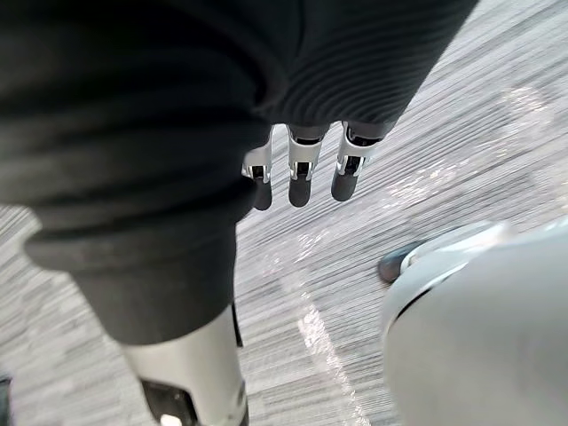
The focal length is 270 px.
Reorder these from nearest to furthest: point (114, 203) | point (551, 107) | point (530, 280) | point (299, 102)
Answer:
point (114, 203) < point (299, 102) < point (530, 280) < point (551, 107)

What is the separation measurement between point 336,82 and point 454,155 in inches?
20.43

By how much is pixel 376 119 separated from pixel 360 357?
53.0cm

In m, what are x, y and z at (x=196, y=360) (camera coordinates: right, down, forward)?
(-0.019, 0.032, 0.063)

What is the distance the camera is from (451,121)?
49.1 cm

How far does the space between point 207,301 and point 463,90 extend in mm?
613

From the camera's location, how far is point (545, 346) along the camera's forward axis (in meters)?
0.13

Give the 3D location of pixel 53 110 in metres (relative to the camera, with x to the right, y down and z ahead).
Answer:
(-0.032, -0.016, 0.038)

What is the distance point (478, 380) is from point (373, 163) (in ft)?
1.43

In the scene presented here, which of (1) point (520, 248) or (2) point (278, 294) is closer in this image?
(1) point (520, 248)

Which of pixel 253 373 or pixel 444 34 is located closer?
pixel 444 34

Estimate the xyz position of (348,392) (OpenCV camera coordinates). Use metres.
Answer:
(0.139, 0.329, 0.528)

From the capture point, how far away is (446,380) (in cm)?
17.1

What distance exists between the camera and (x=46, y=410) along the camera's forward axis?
0.87 metres

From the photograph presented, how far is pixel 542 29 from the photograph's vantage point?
0.45 metres

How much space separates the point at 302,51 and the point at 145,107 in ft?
0.12

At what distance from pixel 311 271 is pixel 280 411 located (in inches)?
12.18

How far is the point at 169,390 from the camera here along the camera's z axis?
0.06 m

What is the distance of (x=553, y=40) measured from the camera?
443 mm

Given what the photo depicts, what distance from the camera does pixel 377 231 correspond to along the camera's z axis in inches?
20.48

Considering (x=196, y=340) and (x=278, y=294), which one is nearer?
(x=196, y=340)

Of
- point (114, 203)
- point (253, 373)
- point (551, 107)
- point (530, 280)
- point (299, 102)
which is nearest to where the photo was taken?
point (114, 203)

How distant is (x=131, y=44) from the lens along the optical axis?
0.04 meters
